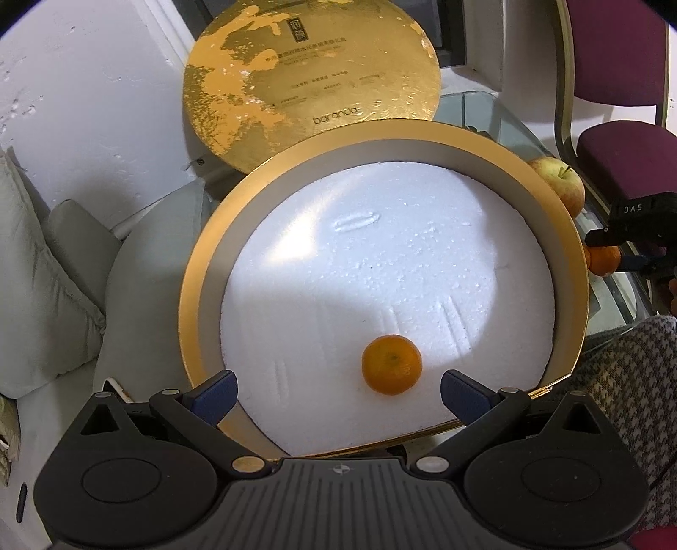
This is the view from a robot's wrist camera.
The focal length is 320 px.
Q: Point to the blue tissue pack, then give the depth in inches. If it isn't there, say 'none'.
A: none
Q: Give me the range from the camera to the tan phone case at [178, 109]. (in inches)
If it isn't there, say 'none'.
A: none
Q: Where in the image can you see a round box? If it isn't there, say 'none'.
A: [194, 271]
